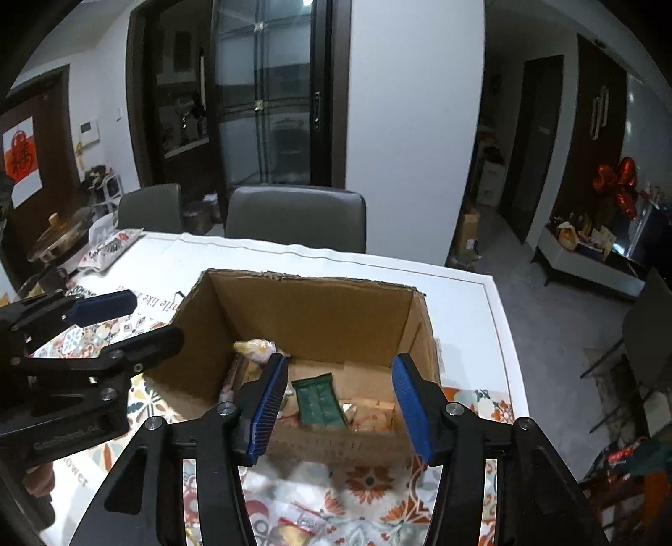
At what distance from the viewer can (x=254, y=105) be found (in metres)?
1.11

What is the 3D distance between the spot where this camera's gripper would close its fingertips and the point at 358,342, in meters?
0.19

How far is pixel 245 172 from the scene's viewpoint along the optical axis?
1.41m

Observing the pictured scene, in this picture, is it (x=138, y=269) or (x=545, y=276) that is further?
(x=545, y=276)

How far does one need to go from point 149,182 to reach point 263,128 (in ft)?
3.50

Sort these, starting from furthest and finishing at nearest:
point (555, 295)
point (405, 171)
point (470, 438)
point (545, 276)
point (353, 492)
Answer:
point (545, 276)
point (555, 295)
point (405, 171)
point (353, 492)
point (470, 438)

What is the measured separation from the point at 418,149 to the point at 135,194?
4.001 ft

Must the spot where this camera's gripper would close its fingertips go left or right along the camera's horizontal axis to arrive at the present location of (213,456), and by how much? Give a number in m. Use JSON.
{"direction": "left", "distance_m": 0.036}

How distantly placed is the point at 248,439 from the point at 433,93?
1270 millimetres

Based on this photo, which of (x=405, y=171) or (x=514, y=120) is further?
(x=514, y=120)

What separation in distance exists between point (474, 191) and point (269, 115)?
9.318 ft

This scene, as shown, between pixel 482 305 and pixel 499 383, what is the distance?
0.18 meters

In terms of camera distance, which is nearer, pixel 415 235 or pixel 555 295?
pixel 415 235

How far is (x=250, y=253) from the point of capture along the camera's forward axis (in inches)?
22.20

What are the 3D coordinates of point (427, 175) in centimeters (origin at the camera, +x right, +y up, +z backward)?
(42.2, 54.5, -111.0)

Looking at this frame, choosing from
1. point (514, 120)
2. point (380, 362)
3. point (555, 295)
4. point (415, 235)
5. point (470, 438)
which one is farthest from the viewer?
point (514, 120)

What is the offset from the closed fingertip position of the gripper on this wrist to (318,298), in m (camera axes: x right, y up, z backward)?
(-0.023, 0.027, -0.140)

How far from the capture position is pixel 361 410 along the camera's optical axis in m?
0.27

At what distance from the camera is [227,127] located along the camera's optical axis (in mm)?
1209

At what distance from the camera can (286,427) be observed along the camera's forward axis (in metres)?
0.15

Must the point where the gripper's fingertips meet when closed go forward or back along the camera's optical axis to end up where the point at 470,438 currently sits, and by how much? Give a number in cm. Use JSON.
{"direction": "back", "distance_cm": 6.9}

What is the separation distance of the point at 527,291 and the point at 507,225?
4.153ft

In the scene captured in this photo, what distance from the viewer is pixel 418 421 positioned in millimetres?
80

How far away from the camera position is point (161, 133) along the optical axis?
4.530ft

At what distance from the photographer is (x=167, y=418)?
265 mm

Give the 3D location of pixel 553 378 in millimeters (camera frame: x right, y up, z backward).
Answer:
(1236, -516, -1047)

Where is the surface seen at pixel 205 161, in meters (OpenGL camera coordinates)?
(-1.311, 1.247, -2.058)
